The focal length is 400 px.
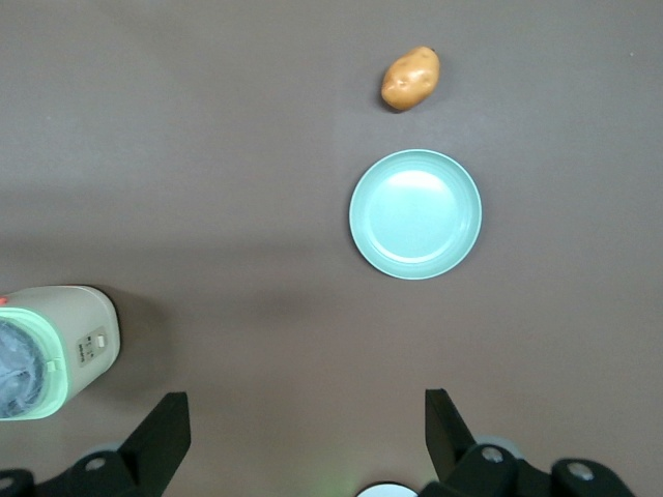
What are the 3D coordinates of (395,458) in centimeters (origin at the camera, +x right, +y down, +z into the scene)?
(10.4, 37.0, 70.2)

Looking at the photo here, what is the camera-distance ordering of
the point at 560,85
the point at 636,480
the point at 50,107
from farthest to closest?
1. the point at 636,480
2. the point at 50,107
3. the point at 560,85

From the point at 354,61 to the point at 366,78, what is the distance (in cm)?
3.0

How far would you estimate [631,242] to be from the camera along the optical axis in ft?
2.03

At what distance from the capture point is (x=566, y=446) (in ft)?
2.24

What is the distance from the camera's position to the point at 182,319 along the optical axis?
26.69 inches

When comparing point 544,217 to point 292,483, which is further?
point 292,483

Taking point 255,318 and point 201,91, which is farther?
point 255,318

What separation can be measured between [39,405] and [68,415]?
23.5 cm

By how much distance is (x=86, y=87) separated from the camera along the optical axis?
2.037ft

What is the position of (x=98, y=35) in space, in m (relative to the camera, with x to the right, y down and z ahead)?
(-0.364, -0.329, 0.607)

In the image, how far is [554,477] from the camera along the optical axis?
9.1 centimetres

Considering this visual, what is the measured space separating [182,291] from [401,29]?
1.763ft

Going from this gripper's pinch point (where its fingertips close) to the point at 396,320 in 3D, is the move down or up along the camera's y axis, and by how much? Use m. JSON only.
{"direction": "down", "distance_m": 0.064}

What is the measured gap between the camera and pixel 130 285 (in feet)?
2.21

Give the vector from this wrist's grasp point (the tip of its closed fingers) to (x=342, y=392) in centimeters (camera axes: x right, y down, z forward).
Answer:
(2.0, 19.4, 53.1)

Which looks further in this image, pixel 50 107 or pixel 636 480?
pixel 636 480

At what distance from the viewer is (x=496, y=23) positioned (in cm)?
57.6

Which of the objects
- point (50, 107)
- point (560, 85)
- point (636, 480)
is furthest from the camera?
point (636, 480)

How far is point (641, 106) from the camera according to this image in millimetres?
585

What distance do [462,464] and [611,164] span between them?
0.67 metres

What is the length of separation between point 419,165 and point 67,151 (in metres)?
0.56

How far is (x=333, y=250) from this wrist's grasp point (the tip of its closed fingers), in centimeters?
49.2

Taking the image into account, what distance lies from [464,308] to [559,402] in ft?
0.77

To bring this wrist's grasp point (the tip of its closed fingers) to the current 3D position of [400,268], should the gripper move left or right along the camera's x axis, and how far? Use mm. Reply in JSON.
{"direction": "right", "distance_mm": 111}

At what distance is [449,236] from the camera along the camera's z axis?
0.62 metres

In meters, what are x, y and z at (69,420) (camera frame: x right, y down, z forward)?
(-0.487, 0.315, 0.723)
